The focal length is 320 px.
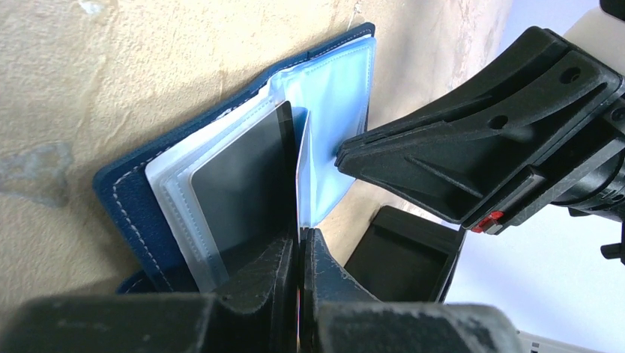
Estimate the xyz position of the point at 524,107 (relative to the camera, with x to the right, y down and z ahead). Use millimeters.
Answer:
(97, -32, 146)

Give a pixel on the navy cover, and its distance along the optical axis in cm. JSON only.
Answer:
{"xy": [124, 200], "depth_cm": 9.3}

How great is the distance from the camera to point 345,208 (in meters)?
0.244

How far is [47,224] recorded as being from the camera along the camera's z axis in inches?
3.27

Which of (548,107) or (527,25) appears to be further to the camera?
(527,25)

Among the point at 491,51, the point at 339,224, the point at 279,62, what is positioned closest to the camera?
the point at 279,62

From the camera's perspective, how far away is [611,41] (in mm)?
151

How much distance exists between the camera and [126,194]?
3.65 inches

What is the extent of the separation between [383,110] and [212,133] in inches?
6.58

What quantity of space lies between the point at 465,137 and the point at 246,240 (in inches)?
4.56

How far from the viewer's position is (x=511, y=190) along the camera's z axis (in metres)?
0.166

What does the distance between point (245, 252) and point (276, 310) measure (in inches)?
3.17

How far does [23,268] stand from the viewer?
8.2 cm

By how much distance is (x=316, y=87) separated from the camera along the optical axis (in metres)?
0.153

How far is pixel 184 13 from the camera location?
0.096 m

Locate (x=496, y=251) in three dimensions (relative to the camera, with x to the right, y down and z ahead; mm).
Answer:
(425, 174, 733)

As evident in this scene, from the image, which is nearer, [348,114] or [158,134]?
[158,134]

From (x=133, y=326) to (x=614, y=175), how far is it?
228mm
